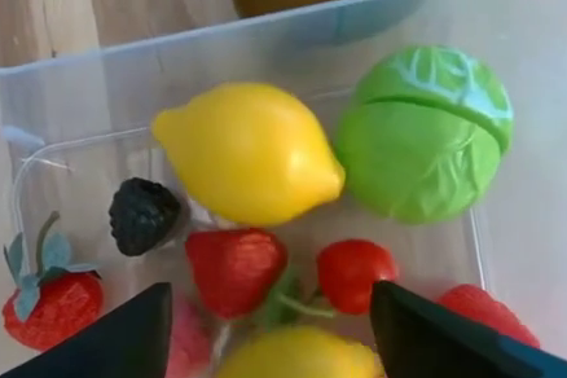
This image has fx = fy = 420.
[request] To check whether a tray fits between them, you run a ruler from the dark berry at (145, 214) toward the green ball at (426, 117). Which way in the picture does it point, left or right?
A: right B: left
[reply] A
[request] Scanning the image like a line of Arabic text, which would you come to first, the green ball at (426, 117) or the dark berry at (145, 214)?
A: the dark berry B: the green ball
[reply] B
